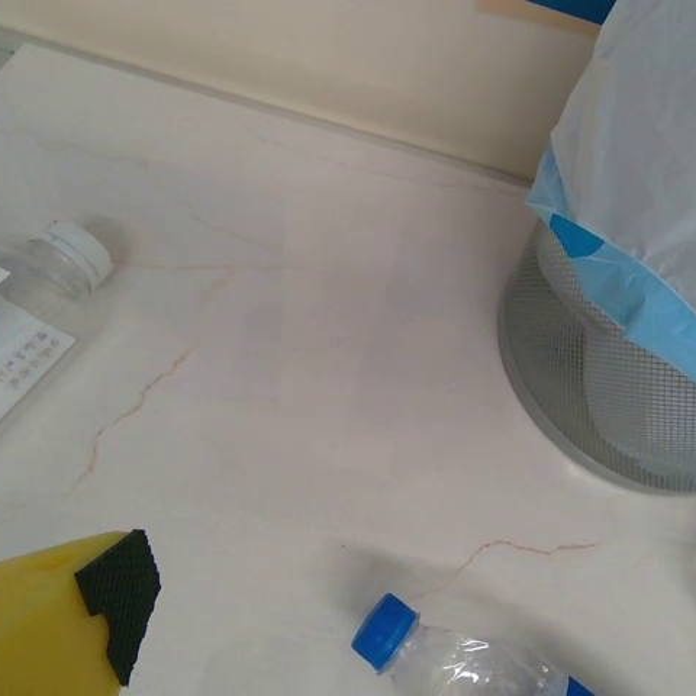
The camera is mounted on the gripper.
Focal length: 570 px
Looking at this photo, which direction (right or left) should the gripper shift to line up with the white cap at (83,250)? Answer: left
Which way across the photo must the white cap at (83,250) be dragged so that it reaches the small bottle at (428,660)? Answer right or left. Answer: right
To place the small bottle at the white cap at (83,250), would a person move it down or up in the picture? Answer: up
Determine whether a 400 millimetres forward translation of the gripper moves the fingertips beyond the point level with the white cap at (83,250). Return a boolean. Answer: true
